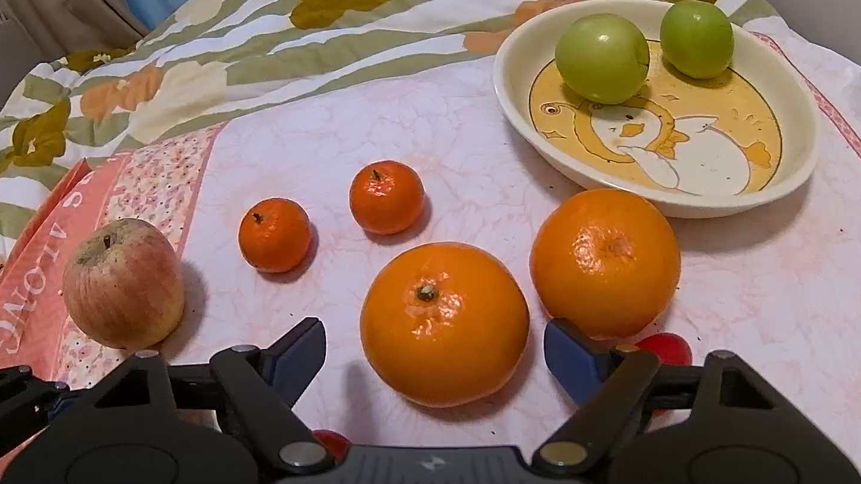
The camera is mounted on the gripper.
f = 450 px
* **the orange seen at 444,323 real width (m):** 0.052
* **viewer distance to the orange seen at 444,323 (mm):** 121
